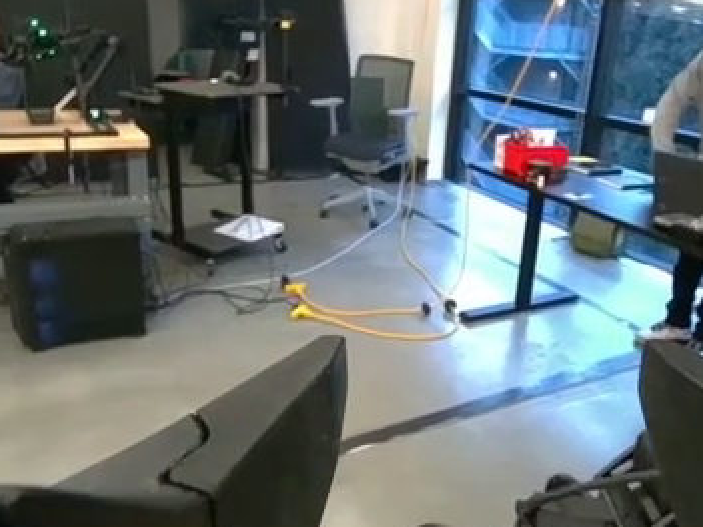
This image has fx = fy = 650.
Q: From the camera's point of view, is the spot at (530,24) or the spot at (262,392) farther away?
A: the spot at (530,24)
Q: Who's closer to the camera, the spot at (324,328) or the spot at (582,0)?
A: the spot at (324,328)
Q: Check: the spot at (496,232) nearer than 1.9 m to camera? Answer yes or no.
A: no
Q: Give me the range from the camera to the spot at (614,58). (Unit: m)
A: approximately 4.19 m
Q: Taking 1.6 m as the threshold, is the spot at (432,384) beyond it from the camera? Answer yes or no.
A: yes
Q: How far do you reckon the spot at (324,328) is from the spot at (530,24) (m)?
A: approximately 3.10 m
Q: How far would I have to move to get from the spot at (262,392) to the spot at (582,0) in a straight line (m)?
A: approximately 4.92 m
